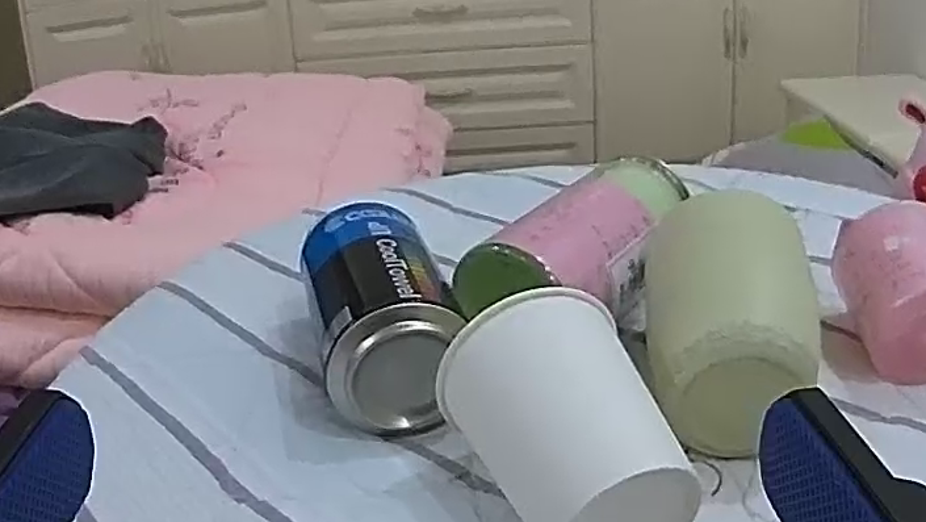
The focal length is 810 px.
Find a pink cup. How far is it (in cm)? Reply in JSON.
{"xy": [901, 279], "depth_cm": 30.2}
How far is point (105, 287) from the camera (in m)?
0.88
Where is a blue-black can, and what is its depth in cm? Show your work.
Position in the image: (376, 291)
Edge pixels: (319, 330), (454, 305)
Span in pixels = √((454 - 319)² + (330 - 305)²) = 137 px
Real span ≈ 5.4 cm
Distance from the camera = focal length · real span / span in pixels = 810 · 5.4 / 137 = 31.9 cm
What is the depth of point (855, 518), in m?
0.08
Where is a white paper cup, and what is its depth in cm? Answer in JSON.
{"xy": [544, 391], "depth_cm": 24.9}
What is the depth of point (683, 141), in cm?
214.7
